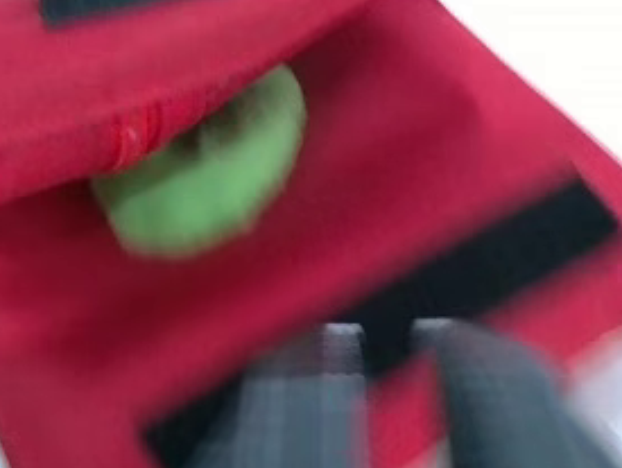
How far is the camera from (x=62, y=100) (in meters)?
0.17

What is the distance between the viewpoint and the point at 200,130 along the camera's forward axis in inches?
8.50

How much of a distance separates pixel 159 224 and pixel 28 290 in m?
0.04

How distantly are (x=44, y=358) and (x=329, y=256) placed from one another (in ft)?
0.24

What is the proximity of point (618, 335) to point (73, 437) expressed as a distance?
0.438 ft

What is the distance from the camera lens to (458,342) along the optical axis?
88 millimetres

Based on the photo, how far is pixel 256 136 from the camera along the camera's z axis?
22.3 cm

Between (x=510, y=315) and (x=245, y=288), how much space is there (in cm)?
6.4

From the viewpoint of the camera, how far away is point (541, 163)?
23.5 centimetres

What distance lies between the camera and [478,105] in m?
0.24

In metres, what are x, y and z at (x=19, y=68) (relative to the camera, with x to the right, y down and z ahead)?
(-0.057, -0.032, 0.175)

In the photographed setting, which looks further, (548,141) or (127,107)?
(548,141)

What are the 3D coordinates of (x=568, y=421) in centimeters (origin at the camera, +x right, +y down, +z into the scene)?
(2.2, 1.6, 7.4)

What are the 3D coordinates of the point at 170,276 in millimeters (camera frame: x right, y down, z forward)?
(-35, 11, 217)

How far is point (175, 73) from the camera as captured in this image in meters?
0.18

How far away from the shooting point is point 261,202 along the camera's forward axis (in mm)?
227

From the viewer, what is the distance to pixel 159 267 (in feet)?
0.72

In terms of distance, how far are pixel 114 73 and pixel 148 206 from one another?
0.05 m

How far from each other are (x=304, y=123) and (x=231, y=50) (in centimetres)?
6.4
